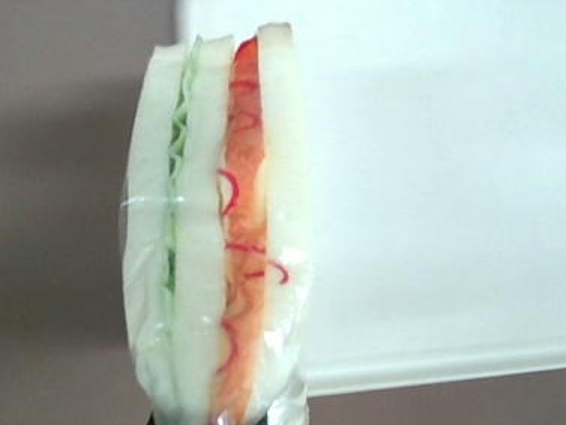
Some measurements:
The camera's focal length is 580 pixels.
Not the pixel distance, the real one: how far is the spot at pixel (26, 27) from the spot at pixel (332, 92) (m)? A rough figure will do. distance from the spot at pixel (26, 27) to the spot at pixel (332, 92) is roughly 0.17 m
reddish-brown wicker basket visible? Nope
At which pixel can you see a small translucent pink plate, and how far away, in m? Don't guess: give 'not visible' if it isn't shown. not visible
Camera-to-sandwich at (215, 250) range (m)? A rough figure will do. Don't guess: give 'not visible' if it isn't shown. The sandwich at (215, 250) is at a depth of 0.13 m.
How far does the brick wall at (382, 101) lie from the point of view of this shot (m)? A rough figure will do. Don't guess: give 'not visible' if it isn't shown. not visible
